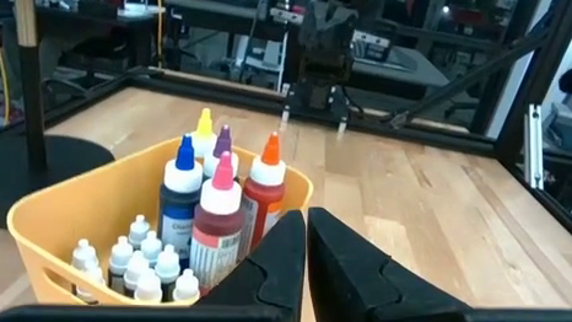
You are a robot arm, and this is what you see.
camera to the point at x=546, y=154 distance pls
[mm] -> Roughly 763 millimeters.
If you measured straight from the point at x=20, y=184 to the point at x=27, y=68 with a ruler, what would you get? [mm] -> Roughly 105 millimeters.
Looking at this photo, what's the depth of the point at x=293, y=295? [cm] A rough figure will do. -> Roughly 6 centimeters.
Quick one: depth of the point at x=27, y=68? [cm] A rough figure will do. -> Roughly 35 centimeters.
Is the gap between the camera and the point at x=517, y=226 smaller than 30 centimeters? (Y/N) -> N.
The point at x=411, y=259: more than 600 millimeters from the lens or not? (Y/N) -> N.
